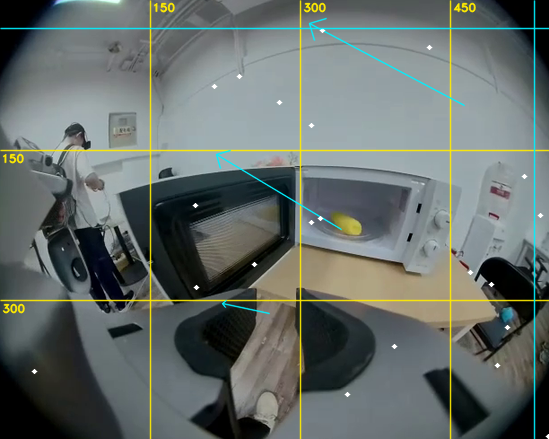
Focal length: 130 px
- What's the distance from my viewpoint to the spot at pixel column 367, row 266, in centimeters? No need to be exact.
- 32 centimetres
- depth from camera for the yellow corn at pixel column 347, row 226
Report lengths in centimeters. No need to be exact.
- 37 centimetres
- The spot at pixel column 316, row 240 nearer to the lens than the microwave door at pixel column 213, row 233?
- No
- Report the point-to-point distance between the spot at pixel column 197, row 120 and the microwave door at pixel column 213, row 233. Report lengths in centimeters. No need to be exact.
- 165 centimetres
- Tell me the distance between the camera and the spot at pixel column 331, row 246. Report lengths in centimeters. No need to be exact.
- 39 centimetres
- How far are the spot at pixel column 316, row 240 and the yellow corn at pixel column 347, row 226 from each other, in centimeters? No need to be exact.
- 10 centimetres
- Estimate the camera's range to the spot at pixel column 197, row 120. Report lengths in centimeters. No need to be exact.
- 118 centimetres
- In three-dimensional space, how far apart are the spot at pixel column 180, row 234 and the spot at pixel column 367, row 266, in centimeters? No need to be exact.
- 43 centimetres
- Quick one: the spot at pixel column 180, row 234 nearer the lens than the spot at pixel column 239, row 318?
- No
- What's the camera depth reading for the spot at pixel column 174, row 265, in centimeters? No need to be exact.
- 14 centimetres
